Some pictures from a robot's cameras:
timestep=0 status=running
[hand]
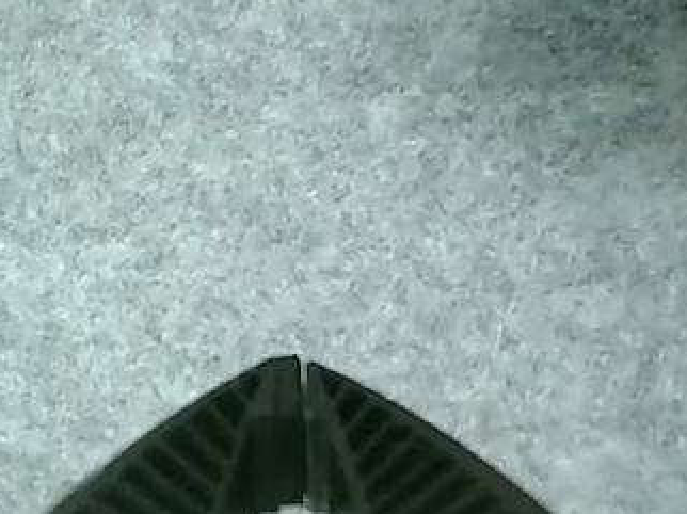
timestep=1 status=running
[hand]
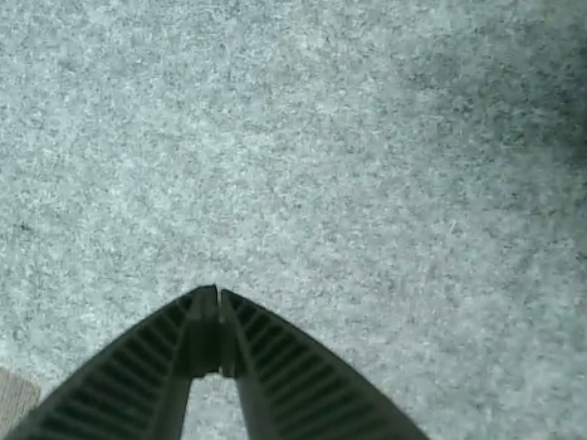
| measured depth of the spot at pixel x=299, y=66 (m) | 0.234 |
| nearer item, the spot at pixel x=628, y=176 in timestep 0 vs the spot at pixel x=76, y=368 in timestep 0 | spot at pixel x=628, y=176 in timestep 0 |
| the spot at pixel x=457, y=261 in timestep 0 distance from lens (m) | 0.198 |
